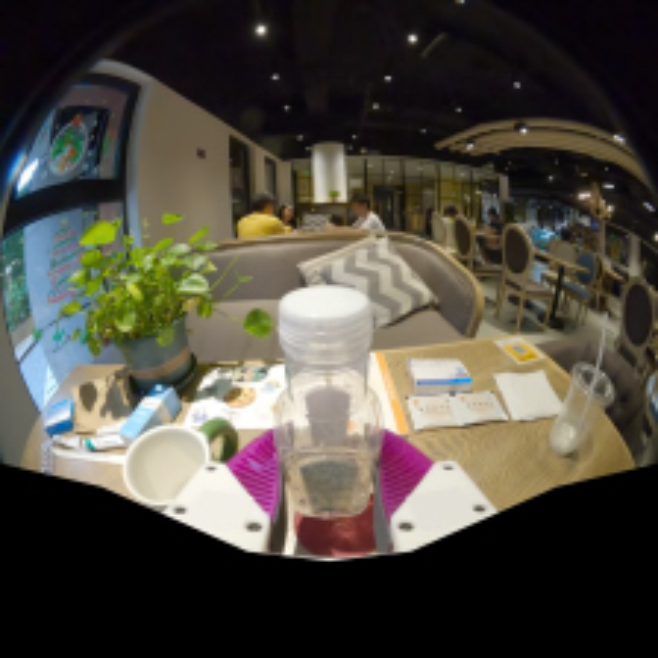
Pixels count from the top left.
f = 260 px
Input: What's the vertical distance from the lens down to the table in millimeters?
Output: about 250 mm
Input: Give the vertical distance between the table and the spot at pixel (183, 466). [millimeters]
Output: about 53 mm
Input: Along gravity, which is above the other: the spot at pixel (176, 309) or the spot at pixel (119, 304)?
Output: the spot at pixel (119, 304)
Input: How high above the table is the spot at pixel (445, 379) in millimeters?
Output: about 23 mm
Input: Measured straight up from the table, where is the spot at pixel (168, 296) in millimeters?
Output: about 149 mm
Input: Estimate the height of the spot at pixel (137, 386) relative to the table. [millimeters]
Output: about 22 mm
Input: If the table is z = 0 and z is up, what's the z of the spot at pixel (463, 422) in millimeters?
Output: about 0 mm
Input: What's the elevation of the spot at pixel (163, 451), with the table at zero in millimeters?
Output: about 75 mm
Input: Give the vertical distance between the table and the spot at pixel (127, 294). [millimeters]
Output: about 180 mm
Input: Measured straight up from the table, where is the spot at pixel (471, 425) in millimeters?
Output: about 0 mm
